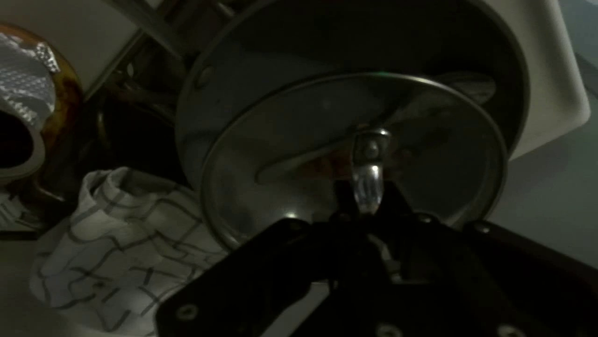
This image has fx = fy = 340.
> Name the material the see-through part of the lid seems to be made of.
Clear glass
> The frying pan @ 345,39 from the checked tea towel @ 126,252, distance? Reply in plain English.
About 0.255 meters, straight-line.
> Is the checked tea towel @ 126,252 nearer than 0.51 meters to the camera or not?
Yes
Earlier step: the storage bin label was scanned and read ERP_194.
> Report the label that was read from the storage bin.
ERP_194
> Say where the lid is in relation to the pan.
The lid is resting on the pan.
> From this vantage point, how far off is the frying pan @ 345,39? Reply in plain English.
0.173 meters.
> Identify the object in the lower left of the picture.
A white cloth with dark checked lines
